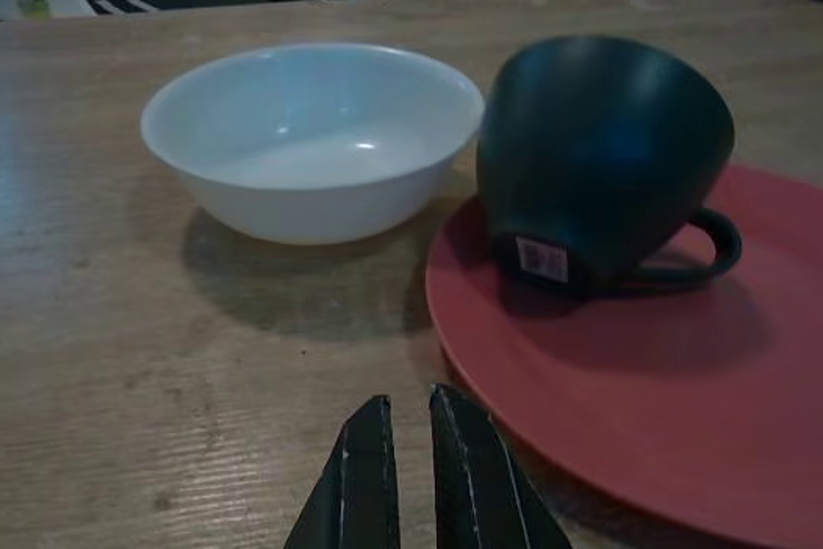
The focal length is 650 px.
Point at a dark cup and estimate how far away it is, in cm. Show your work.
Pixel: (603, 191)
Opposite edges: (477, 173), (728, 156)
Span in the image = sqrt((728 - 477)**2 + (173 - 156)**2) = 252 px
Actual span ~ 8.5 cm
Depth = focal length * actual span / span in the image = 650 * 8.5 / 252 = 21.9 cm
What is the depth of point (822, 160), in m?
0.33
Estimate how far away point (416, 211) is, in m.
0.28
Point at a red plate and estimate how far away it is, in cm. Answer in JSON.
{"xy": [701, 407], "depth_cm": 20.8}
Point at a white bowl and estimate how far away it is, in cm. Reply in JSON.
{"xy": [309, 144], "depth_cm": 33.6}
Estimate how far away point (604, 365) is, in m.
0.22
